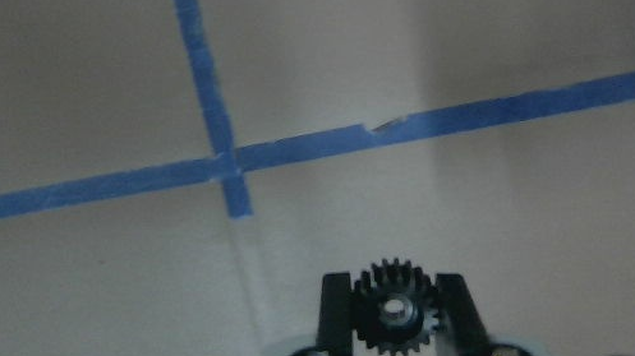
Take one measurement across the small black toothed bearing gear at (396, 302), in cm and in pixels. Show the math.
Physical size ≈ 2.3 cm
Edge pixels: (396, 259), (396, 355)
Size in pixels = 355 − 259 = 96 px
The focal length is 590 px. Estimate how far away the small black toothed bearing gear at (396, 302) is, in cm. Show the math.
Depth = focal length × physical size ÷ size in pixels = 590 × 2.3 ÷ 96 = 14.1 cm
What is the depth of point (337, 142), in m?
0.221
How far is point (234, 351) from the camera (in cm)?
24.0
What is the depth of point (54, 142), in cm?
23.5
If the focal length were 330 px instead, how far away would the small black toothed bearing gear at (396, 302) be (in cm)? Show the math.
Depth = focal length × physical size ÷ size in pixels = 330 × 2.3 ÷ 96 = 7.9 cm
